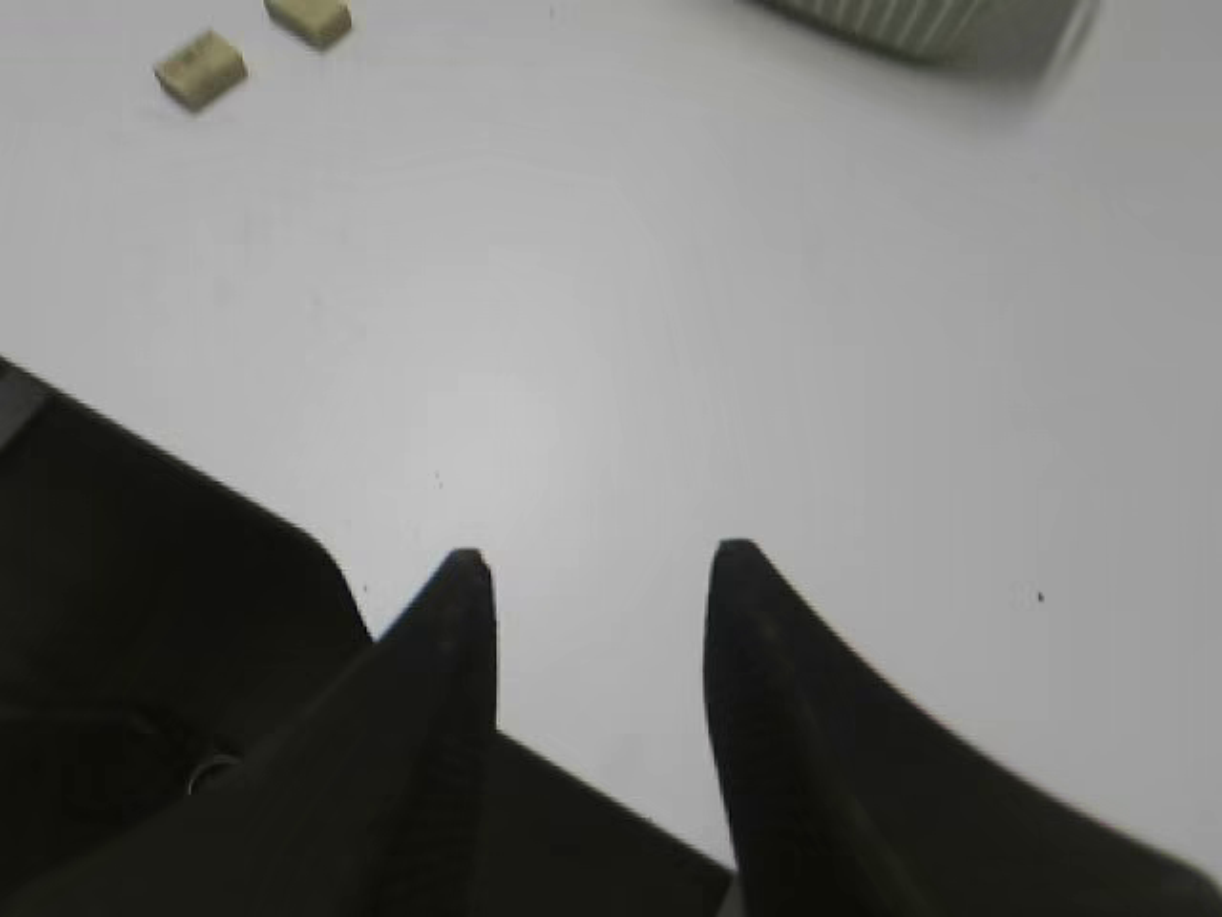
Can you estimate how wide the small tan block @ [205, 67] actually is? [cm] 3.3 centimeters.
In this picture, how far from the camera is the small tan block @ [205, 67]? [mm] 398 millimeters.
